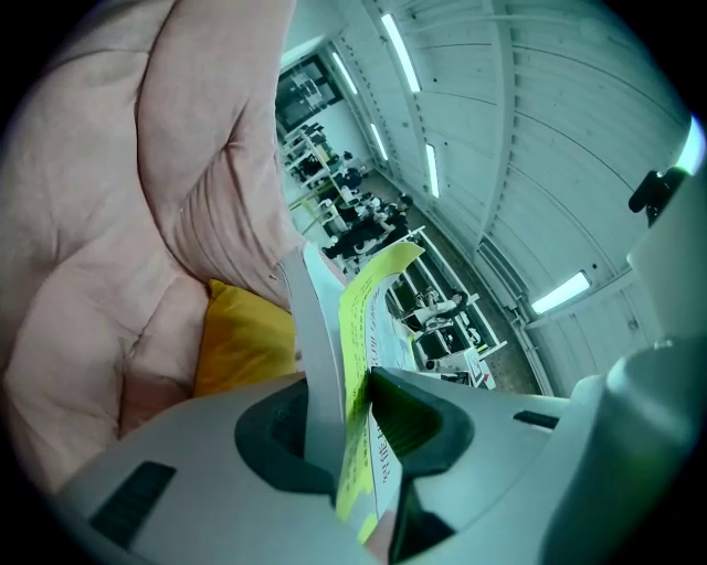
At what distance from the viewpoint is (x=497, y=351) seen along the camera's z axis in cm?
258.5

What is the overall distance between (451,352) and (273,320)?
322.0cm

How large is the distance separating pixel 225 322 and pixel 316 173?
12.887 ft

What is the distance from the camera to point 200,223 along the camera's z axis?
0.566 ft

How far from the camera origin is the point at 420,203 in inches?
172.89

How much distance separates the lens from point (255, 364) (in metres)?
0.205

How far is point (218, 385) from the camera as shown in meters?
0.157

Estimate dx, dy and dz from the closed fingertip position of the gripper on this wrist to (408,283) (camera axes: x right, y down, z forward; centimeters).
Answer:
(119.4, -7.5, 331.3)

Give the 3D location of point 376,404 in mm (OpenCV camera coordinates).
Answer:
(15, 75, 90)

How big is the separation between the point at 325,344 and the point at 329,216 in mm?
3560

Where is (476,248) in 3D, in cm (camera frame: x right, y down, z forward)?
(262.4, -74.1, 298.2)

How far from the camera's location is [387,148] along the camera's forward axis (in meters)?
4.090

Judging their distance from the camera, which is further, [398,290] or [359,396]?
[398,290]

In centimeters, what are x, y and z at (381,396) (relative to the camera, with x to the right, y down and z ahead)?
(1.8, 6.6, 8.6)

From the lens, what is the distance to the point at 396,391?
7.7 cm

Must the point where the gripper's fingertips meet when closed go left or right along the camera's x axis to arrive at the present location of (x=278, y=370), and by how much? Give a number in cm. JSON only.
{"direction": "left", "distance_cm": 12.2}

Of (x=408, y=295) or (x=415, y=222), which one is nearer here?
(x=408, y=295)

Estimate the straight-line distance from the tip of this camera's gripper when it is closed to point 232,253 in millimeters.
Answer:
231

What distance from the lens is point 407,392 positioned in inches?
2.84

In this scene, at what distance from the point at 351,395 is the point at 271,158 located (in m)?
0.308

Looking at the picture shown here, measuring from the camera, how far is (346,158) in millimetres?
4011

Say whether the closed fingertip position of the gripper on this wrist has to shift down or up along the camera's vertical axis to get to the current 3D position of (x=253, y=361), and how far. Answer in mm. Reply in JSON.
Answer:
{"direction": "down", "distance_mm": 56}

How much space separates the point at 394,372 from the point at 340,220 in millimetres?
3514

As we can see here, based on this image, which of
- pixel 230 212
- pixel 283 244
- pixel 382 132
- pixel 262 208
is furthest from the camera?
pixel 382 132

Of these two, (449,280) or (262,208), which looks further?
(449,280)

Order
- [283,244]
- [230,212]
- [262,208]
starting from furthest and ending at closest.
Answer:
[283,244]
[262,208]
[230,212]

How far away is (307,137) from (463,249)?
4653 mm
